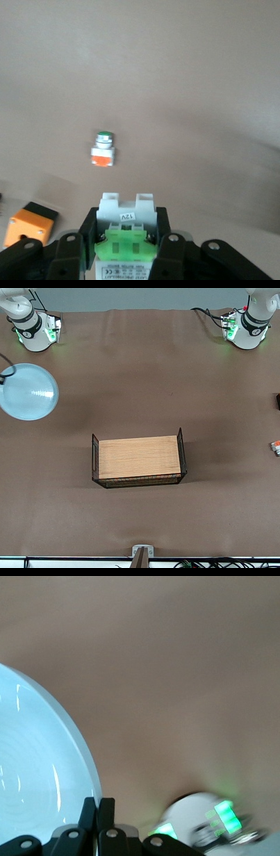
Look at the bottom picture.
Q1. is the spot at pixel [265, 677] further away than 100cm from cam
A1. no

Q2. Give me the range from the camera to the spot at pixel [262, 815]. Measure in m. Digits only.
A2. 0.749

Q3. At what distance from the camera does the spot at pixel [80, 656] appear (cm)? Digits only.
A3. 47.9

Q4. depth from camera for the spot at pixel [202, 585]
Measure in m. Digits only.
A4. 0.476

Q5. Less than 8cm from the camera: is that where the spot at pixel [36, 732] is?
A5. no

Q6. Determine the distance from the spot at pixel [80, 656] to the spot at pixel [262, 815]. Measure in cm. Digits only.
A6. 63.4

